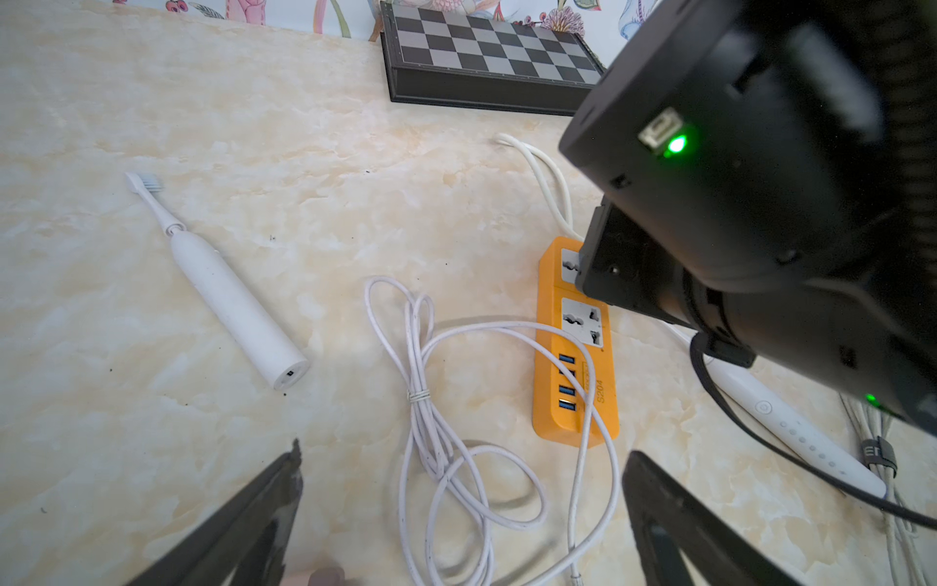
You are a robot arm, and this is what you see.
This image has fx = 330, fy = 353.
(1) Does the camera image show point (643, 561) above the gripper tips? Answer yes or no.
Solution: No.
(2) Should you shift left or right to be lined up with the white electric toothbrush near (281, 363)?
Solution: Left.
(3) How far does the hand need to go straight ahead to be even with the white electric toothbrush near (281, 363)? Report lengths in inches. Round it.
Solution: 4 in.
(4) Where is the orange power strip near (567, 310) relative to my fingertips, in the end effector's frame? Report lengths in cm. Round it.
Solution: 8 cm to the right, then 4 cm down, then 16 cm forward.
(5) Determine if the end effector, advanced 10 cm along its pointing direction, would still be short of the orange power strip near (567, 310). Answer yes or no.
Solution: Yes.
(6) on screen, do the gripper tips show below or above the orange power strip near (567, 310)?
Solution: Below.
